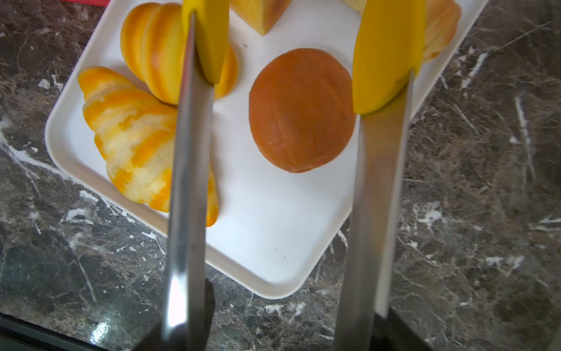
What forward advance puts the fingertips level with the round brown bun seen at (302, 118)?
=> 8.9 cm.
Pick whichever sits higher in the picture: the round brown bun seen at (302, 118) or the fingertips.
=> The round brown bun seen at (302, 118).
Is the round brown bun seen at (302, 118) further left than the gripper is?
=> No.
